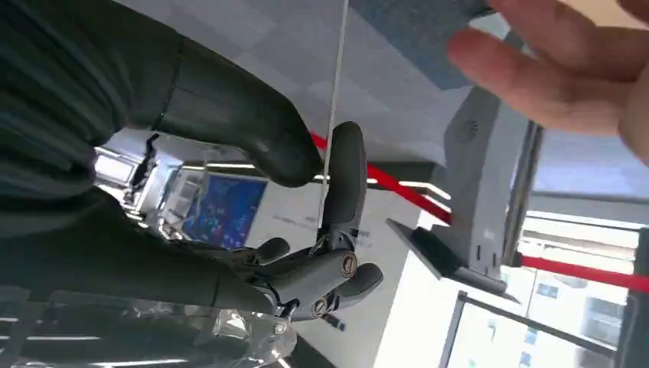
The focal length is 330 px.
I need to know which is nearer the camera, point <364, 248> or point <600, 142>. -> Point <600, 142>
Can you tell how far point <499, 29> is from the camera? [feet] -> Roughly 4.4 feet
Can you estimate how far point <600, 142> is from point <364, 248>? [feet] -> Roughly 6.6 feet
